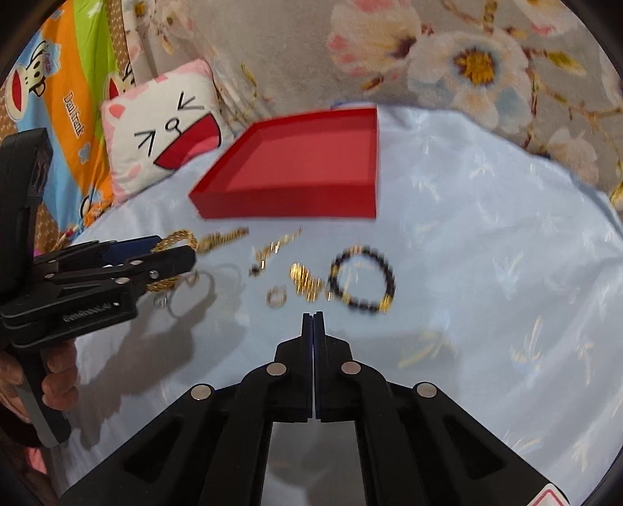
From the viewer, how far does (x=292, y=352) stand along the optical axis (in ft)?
0.29

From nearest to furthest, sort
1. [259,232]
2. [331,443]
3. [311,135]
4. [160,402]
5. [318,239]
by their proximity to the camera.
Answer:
[331,443] → [160,402] → [318,239] → [259,232] → [311,135]

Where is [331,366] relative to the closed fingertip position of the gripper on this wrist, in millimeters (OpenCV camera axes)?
(5, 1, -49)

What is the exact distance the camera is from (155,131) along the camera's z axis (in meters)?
0.43

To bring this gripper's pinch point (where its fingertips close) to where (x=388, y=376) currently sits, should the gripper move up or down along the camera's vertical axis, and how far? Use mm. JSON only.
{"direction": "down", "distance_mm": 42}

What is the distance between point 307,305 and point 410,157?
0.851ft

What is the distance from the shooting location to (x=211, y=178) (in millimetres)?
327

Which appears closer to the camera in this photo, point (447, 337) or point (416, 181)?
point (447, 337)

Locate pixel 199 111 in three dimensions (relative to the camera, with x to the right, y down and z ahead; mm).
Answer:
(-285, -377, 470)

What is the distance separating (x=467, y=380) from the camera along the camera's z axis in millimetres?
127

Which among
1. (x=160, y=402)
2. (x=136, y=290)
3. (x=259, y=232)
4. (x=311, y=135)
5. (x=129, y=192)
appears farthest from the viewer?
(x=129, y=192)

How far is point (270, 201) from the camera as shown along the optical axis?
0.27 m

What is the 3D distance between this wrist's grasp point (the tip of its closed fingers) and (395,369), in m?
0.07

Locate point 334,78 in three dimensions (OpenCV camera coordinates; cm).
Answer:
(4.2, -35.8, 36.9)

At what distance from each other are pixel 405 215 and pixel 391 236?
3.8cm

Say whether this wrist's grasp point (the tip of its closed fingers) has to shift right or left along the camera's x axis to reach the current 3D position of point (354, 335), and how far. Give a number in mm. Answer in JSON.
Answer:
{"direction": "right", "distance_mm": 30}

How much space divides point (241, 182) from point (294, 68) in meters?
0.28

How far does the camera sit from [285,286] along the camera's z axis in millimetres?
216

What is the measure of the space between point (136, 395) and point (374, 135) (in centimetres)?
48.8

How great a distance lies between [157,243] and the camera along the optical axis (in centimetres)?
17.8

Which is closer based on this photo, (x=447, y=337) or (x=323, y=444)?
(x=323, y=444)

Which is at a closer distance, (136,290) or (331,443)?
(136,290)

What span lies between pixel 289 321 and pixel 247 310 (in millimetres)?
42

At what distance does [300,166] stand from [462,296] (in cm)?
29.2

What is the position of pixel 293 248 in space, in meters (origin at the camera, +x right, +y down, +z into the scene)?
(-0.020, -0.014, 0.249)

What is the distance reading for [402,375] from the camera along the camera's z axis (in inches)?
5.67

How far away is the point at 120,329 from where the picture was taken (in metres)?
0.21
